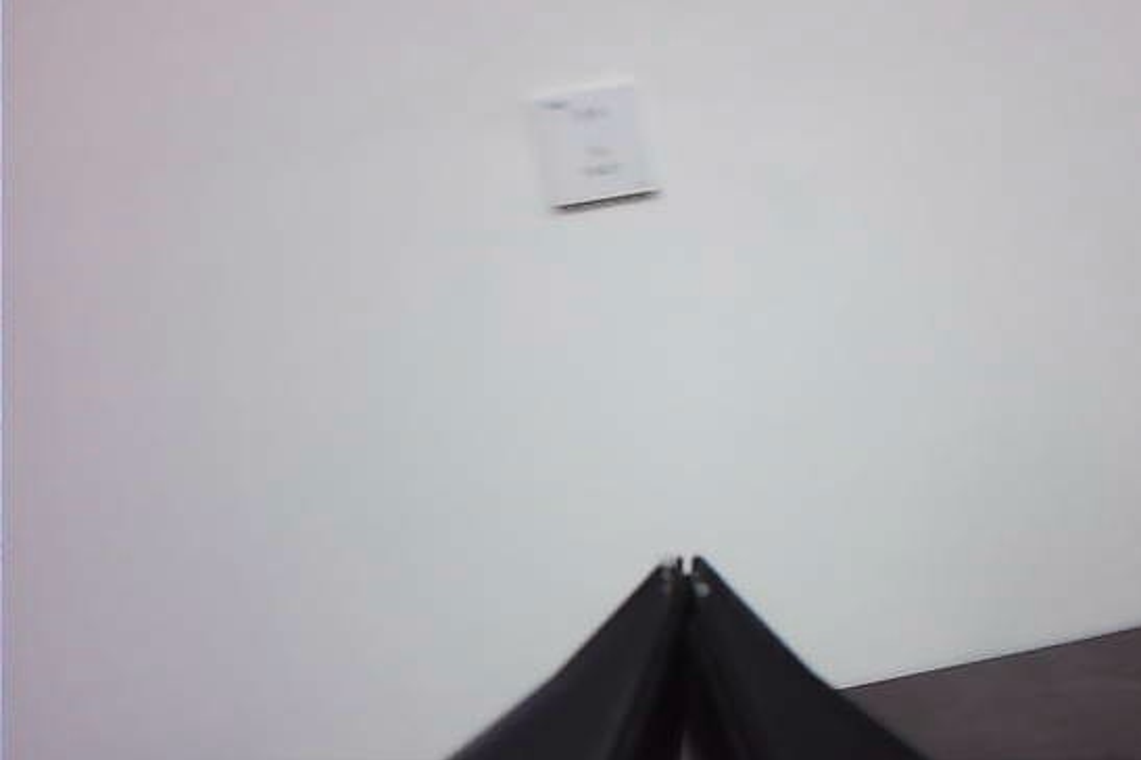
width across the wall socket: 91 mm
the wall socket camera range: 783 mm
